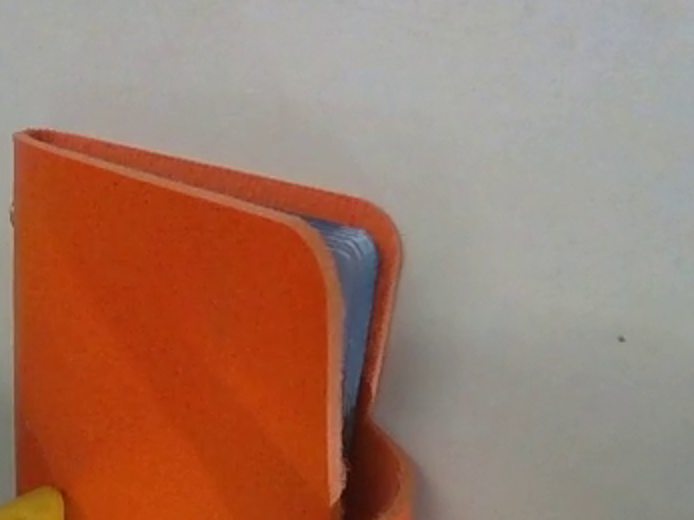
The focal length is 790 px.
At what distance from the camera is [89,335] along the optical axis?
0.397 ft

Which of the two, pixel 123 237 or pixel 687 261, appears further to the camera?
pixel 123 237

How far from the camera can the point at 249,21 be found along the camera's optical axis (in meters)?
0.12

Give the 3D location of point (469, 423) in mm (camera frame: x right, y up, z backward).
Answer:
(16, -22, -105)

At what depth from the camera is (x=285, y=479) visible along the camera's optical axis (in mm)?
102

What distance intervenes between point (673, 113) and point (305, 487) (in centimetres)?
6.1

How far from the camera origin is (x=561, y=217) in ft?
0.32

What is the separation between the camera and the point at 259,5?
0.375 ft

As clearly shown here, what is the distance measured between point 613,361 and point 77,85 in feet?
0.32

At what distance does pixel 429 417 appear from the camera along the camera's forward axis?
108 mm

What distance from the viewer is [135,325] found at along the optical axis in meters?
0.11

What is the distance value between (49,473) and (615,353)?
0.10m

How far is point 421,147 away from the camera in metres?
0.10

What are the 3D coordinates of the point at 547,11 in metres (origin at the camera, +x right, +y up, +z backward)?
(0.022, 0.028, -0.094)

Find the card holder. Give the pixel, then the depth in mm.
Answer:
[179, 383], 111 mm

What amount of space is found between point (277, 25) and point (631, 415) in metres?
0.07

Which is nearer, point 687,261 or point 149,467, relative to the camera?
point 687,261
